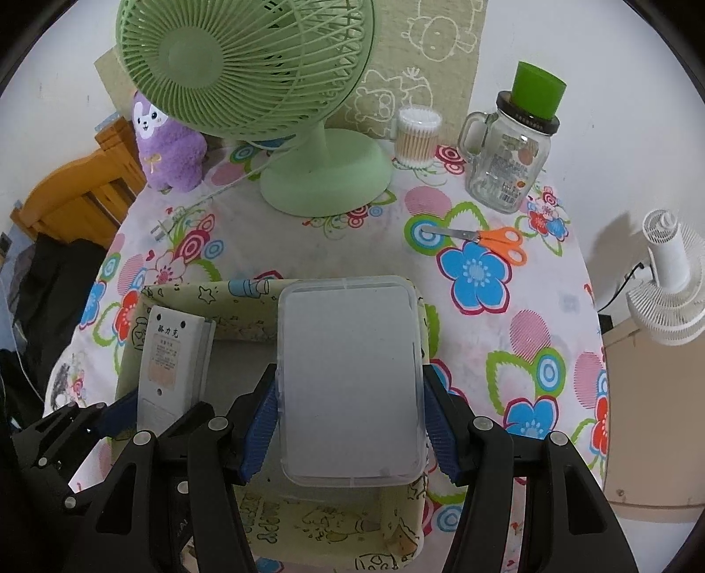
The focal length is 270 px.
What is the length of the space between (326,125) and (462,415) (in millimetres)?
420

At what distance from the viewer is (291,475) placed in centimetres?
9.1

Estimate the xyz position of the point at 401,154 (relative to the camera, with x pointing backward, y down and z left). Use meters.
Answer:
(-0.320, -0.195, -0.067)

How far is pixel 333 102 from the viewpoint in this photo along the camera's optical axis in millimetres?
157

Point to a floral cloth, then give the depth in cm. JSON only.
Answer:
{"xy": [485, 318], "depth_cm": 23.7}

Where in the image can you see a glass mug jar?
(507, 159)

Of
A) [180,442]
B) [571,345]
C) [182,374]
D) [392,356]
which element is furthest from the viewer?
[571,345]

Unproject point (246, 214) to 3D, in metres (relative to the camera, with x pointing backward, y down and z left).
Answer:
(-0.306, -0.108, 0.129)

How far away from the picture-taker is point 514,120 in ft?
0.603

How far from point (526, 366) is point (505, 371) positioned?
0.082ft

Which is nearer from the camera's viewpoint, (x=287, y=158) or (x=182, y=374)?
(x=182, y=374)

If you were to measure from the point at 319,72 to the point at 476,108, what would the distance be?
0.972ft

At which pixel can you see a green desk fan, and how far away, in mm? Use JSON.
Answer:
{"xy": [247, 88], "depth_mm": 124}

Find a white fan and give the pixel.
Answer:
(670, 291)

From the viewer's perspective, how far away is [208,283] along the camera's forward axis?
15.4cm

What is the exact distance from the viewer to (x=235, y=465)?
0.061 m

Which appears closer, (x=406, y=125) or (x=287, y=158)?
(x=406, y=125)

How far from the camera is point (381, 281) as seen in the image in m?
0.108

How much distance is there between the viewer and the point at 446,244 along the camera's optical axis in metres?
0.273

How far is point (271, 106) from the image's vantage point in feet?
0.475

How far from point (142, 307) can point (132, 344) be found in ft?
0.092

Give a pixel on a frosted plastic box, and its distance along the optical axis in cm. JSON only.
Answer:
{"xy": [350, 379], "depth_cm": 9.8}

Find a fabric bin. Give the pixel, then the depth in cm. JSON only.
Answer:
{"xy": [185, 293], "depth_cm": 15.5}
